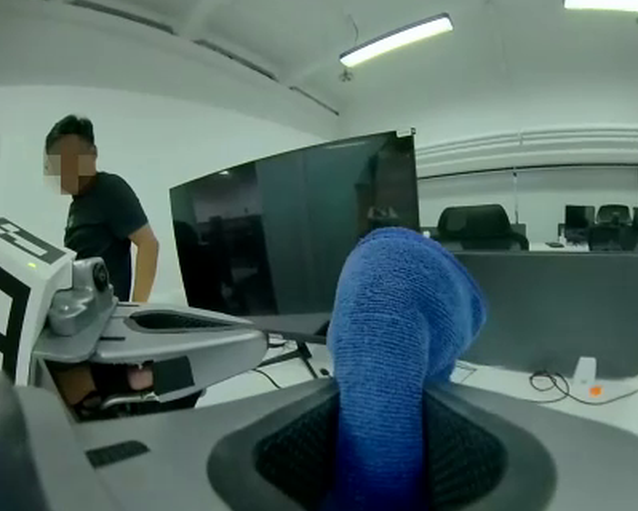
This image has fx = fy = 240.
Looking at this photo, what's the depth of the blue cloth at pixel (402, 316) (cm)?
Roughly 9.2 centimeters from the viewpoint.
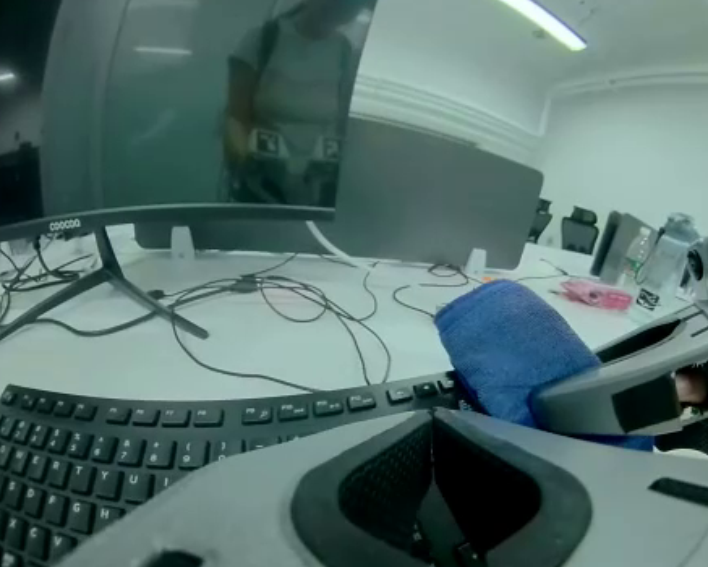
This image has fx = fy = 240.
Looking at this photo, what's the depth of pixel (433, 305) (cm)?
Roughly 33.5 centimeters from the viewpoint.
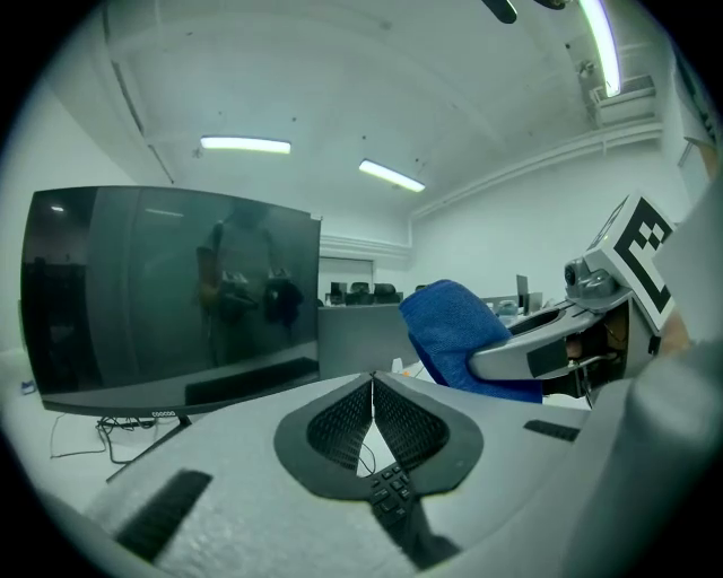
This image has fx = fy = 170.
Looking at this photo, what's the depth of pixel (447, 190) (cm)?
Roughly 311.4 centimeters from the viewpoint.
